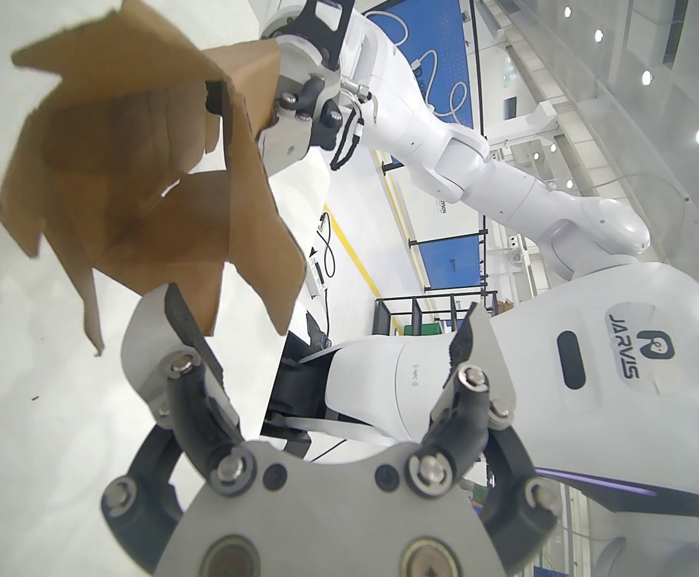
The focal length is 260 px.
Operator: Need to know the nearer one: the spot at (344, 279) or the spot at (175, 403).
Robot: The spot at (175, 403)
Operator: What's the z-distance of the spot at (231, 372) from the camera?
Robot: 1.2 ft
Operator: Please tell me the depth of the spot at (372, 132) as seen from the camera.
Robot: 1.0 ft
